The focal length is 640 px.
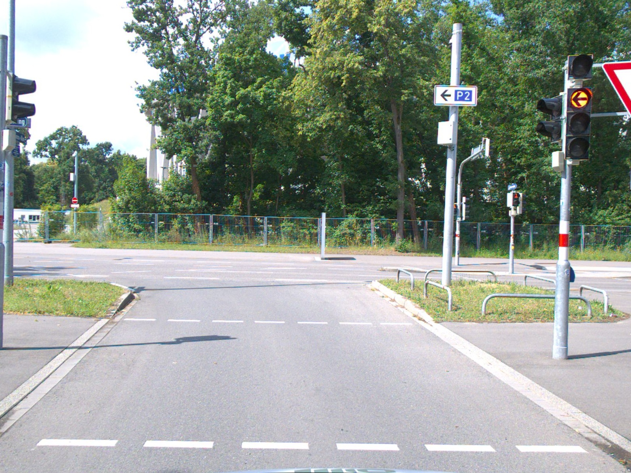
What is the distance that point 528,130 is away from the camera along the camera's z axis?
153 ft

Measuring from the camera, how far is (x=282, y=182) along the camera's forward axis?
45.7 meters

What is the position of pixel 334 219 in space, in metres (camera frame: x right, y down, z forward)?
(1.32, -1.10, 43.98)

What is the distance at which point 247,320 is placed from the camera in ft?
34.1

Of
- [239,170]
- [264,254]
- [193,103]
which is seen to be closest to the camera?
[264,254]

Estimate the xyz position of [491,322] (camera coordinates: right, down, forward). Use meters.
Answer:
(2.88, 1.34, 10.48)

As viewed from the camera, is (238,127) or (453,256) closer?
(453,256)

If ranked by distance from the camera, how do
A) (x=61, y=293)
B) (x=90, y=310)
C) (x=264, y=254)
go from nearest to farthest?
(x=90, y=310), (x=61, y=293), (x=264, y=254)

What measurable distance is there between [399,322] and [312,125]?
105ft

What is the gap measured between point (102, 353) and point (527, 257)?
115ft

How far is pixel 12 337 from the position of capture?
8164 mm

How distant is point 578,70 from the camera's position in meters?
7.45

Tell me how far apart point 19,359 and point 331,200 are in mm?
37141

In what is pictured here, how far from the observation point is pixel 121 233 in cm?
4208

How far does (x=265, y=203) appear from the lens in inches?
1984

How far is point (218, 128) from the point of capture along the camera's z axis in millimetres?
41952

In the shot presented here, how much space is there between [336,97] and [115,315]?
2889cm

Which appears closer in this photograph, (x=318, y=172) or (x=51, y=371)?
(x=51, y=371)

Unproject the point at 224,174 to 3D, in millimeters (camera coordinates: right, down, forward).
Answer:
(-6598, -4312, 45949)

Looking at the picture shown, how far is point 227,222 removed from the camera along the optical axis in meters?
44.0

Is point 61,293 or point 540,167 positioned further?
point 540,167

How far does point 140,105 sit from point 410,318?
1428 inches

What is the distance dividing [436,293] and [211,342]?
250 inches
